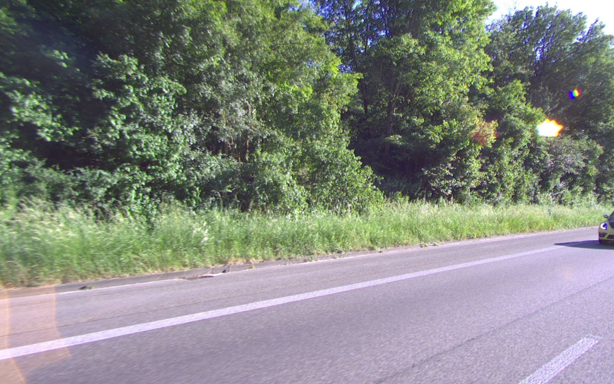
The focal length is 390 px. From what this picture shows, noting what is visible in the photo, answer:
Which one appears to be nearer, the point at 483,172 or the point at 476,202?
the point at 476,202

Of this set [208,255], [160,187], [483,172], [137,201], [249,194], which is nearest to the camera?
[208,255]

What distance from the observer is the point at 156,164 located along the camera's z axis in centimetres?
1138

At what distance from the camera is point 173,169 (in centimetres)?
1209

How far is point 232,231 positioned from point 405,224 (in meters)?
7.06

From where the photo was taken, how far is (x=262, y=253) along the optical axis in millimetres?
9679

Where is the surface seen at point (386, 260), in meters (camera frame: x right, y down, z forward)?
(1.99, 1.66, 9.79)

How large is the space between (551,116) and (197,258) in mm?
33156

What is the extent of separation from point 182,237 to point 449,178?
16246mm

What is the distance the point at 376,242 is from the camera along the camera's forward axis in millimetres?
12265

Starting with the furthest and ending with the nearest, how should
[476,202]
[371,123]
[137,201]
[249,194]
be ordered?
1. [371,123]
2. [476,202]
3. [249,194]
4. [137,201]

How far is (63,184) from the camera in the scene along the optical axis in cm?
998

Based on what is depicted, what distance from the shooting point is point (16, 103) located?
30.4 feet

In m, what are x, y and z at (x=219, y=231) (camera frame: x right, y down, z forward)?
(-2.11, 0.92, 9.47)

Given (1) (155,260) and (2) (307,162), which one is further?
(2) (307,162)

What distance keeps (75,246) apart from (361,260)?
6.26 m

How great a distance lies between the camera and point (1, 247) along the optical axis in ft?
21.7

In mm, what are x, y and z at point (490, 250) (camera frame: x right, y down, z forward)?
(5654, 1729, 11982)

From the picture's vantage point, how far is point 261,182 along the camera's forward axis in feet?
41.1

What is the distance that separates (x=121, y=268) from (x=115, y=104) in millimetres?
4825

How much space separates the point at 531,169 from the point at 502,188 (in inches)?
210

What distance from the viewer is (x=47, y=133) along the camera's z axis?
9784 mm

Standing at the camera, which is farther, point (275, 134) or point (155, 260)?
point (275, 134)
